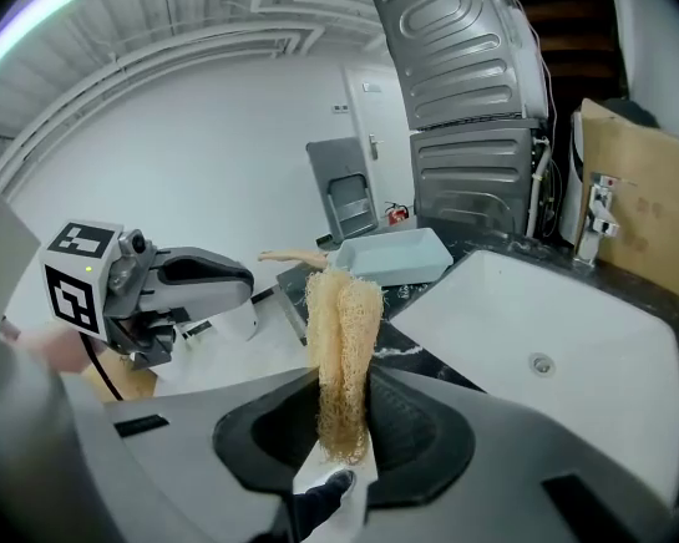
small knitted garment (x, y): No small knitted garment in this image
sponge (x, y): (343, 330)
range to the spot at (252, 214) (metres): 1.80
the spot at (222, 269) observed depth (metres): 0.18
